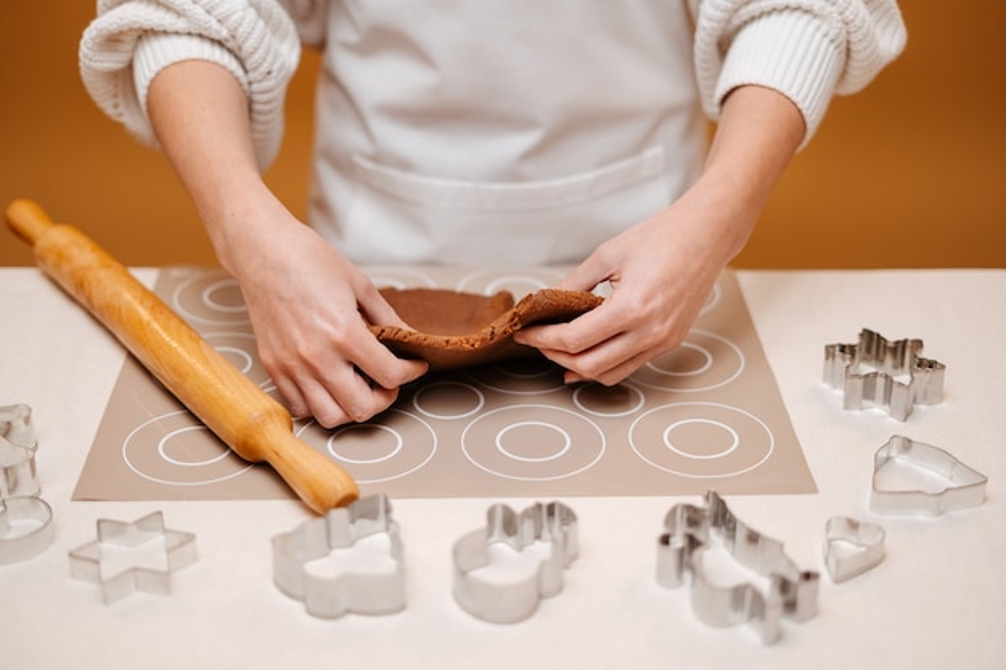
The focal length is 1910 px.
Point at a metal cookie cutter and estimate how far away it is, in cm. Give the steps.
Pixel: (748, 555)
Edges: (664, 524), (810, 617)
Span in the image = sqrt((810 - 664)**2 + (617 - 524)**2) = 173 px
True span ~ 9.0 cm
Depth = focal length * true span / span in the image = 1910 * 9.0 / 173 = 99.4 cm
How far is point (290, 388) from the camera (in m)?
1.130
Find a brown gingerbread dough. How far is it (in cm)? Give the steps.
Pixel: (473, 323)
Edges: (375, 335), (601, 301)
Span in the image = sqrt((601 - 375)**2 + (335 - 301)**2) = 229 px
True span ~ 13.5 cm
Depth = focal length * true span / span in the image = 1910 * 13.5 / 229 = 112.6 cm
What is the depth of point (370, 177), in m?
1.360
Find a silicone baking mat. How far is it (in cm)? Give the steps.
Pixel: (473, 415)
Edges: (100, 428), (788, 421)
Span in the image = sqrt((788 - 100)**2 + (428 - 421)**2) = 688 px
True span ~ 40.3 cm
Depth = focal length * true span / span in the image = 1910 * 40.3 / 688 = 111.9 cm
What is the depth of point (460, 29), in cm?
128.0
